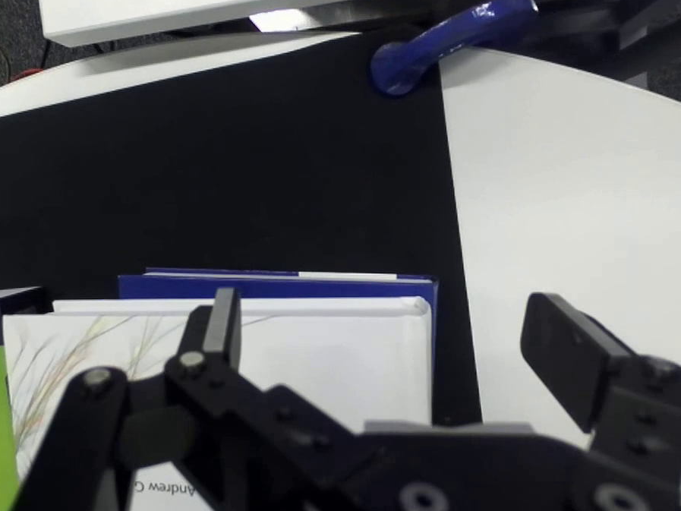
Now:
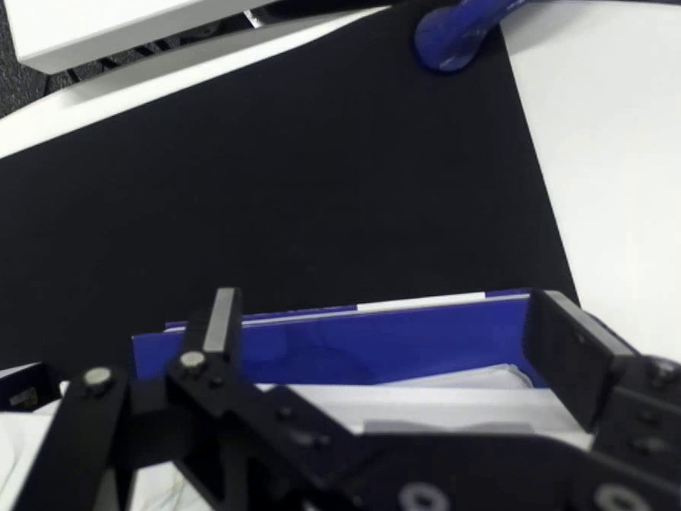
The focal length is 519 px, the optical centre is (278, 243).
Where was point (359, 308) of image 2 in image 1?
[301, 275]
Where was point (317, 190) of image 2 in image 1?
[280, 175]
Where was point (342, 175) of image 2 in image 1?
[301, 166]
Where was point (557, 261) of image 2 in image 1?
[454, 257]
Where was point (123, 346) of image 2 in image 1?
[109, 280]
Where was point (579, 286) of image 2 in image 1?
[468, 278]
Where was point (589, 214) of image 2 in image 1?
[485, 223]
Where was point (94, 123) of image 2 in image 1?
[103, 94]
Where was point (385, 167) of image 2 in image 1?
[335, 165]
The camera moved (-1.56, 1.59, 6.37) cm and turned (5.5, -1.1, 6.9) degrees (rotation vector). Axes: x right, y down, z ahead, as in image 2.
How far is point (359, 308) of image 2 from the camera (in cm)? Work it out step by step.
In image 1: (301, 275)
Lens distortion: small
Without the rotation = (301, 275) rotated by (-5.5, 1.1, -6.9) degrees = (318, 322)
Disparity in x = 318 - 359 = -41 px
Pixels from centre = 318 - 278 = 40 px
Depth = (focal length · move right - pixels from centre · move ahead) / disparity = (519 · (-1.56) - 40 · 6.37) / (-41) = (-809.64 - 254.8) / (-41) = -1064.44 / (-41) = 26.0 cm
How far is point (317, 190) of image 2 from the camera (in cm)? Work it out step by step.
In image 1: (280, 175)
Lens distortion: small
Without the rotation = (280, 175) rotated by (-5.5, 1.1, -6.9) degrees = (285, 225)
Disparity in y = 225 - 190 = 35 px
Pixels from centre = 225 - 243 = -18 px
Depth = (focal length · move down - pixels from centre · move ahead) / disparity = (519 · 1.59 - (-18) · 6.37) / 35 = (825.21 - (-114.66)) / 35 = 939.87 / 35 = 26.9 cm
